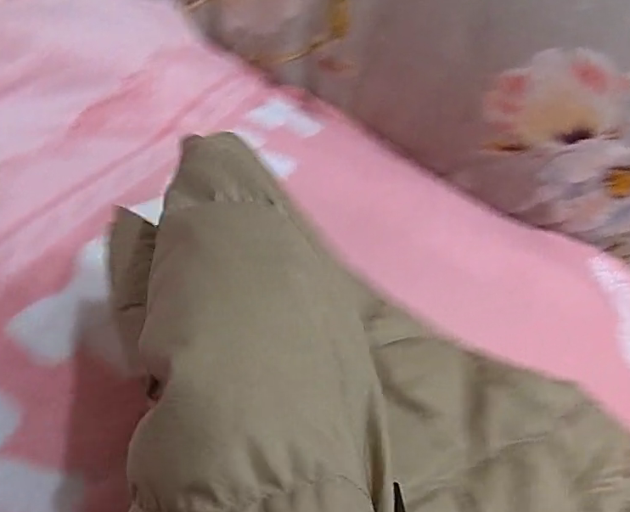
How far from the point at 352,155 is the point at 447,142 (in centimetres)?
15.3

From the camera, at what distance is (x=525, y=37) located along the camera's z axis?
598 mm

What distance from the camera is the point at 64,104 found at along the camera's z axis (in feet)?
1.601

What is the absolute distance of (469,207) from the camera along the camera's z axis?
2.375ft

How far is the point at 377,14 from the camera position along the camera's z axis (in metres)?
0.644

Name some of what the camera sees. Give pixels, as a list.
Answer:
- jacket (256, 404)

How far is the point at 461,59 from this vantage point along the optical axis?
0.645 m

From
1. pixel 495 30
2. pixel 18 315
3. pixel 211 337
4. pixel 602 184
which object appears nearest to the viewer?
pixel 211 337

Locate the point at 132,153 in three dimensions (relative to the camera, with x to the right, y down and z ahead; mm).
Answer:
(-182, -108, 497)

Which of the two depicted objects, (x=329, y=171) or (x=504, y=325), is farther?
(x=329, y=171)

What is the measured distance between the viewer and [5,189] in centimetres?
37.8

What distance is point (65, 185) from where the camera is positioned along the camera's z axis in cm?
41.3

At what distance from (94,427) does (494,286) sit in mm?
457

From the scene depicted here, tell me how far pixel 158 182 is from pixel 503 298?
0.383 m

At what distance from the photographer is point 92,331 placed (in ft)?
0.987

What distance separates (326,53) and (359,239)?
12.79 inches

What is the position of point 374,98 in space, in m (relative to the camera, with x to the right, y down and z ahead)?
(0.082, -0.231, 0.732)

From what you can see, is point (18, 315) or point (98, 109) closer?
point (18, 315)
